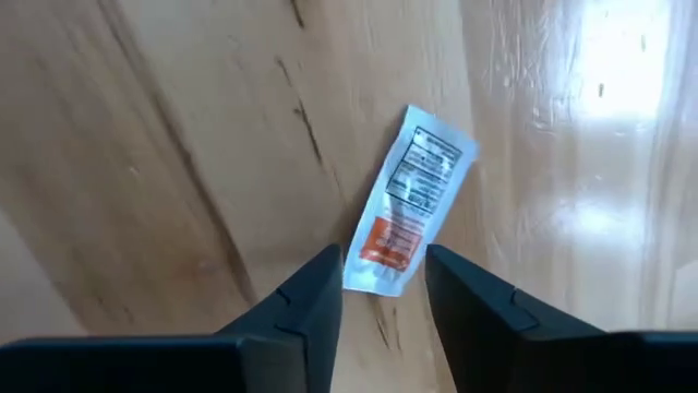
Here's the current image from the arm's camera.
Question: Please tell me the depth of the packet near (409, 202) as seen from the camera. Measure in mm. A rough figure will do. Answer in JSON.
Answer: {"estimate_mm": 122}

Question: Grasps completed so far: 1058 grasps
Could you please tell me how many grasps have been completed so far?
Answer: 1058 grasps

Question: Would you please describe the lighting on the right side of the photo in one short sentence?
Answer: Bright light reflects off the glossy wooden surface there.

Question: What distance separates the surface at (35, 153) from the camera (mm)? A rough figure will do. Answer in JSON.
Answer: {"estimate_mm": 81}

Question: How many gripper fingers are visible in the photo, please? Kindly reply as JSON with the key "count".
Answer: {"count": 2}

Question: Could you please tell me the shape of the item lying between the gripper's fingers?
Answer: A flat, narrow rectangle

